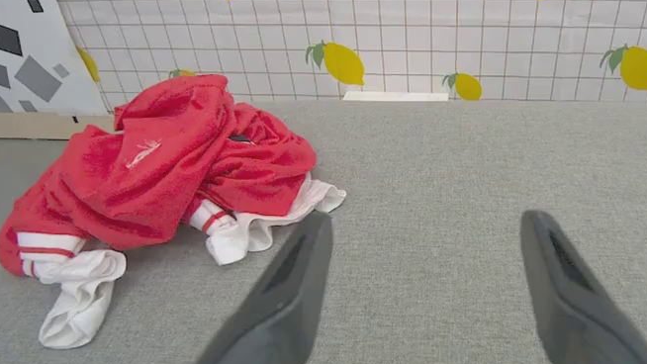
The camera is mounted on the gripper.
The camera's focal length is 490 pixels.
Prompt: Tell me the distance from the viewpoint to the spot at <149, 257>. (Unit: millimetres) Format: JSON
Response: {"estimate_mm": 329}

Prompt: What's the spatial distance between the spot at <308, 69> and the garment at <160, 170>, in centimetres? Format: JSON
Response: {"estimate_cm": 77}

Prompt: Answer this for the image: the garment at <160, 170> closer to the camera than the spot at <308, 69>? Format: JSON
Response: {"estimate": true}

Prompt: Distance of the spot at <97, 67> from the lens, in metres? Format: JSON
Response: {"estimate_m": 1.15}

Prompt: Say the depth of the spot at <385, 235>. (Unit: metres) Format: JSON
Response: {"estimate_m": 0.30}

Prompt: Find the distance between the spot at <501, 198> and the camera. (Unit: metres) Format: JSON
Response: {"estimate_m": 0.32}

